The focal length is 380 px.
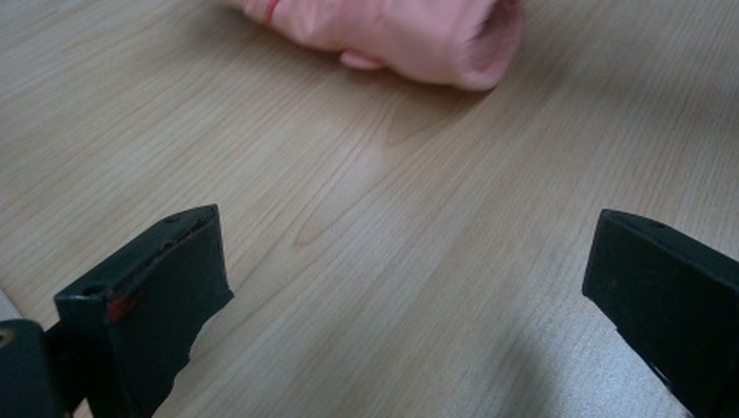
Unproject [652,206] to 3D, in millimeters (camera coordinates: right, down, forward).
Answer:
(101, -1, 134)

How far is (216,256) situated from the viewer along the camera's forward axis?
85 mm

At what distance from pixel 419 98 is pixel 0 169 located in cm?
20.5

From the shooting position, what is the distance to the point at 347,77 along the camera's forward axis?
19.3 cm

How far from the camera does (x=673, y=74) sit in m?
0.170

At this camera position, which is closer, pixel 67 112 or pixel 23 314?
pixel 23 314

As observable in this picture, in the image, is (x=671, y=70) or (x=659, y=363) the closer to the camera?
(x=659, y=363)

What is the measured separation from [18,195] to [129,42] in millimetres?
120

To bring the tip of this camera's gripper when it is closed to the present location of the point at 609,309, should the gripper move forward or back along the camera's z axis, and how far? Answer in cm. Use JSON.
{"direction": "back", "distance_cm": 2.8}

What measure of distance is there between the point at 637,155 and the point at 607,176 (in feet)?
0.056

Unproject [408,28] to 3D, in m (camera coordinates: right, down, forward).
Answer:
(0.016, -0.075, 0.156)

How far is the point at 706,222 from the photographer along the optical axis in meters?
0.129

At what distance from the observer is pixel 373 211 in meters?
0.146

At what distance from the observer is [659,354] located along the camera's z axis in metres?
0.073

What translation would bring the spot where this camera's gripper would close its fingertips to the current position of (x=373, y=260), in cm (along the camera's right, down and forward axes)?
(-0.8, 1.1, 2.1)

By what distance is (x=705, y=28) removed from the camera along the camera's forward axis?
7.29 inches

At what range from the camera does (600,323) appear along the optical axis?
115mm

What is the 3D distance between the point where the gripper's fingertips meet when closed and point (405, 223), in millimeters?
28

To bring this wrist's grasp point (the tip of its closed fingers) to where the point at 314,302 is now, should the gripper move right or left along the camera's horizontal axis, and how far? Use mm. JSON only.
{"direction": "left", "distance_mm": 28}

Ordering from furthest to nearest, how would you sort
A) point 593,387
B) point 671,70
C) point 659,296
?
point 671,70 → point 593,387 → point 659,296

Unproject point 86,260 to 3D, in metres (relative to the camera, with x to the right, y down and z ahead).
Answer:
(-0.111, 0.020, 0.147)

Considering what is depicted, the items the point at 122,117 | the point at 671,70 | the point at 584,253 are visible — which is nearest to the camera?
the point at 584,253

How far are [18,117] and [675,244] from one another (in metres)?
0.288

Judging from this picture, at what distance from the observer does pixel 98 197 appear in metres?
0.165

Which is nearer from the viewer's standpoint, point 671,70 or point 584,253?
point 584,253

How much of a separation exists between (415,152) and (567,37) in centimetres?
10.9

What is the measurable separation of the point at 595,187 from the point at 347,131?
0.103 metres
